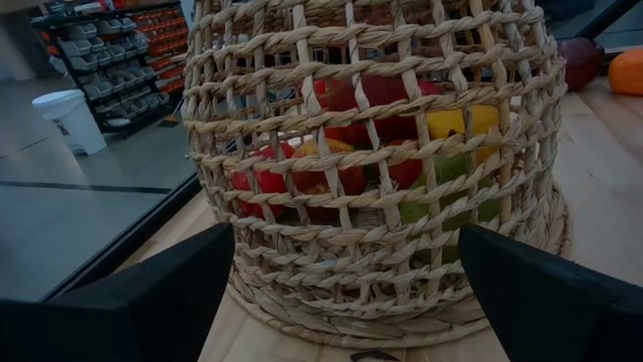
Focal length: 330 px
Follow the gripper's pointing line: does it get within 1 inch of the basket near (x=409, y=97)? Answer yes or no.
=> No
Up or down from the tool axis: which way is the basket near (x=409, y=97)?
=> Up
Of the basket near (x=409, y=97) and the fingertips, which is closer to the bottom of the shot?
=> The fingertips
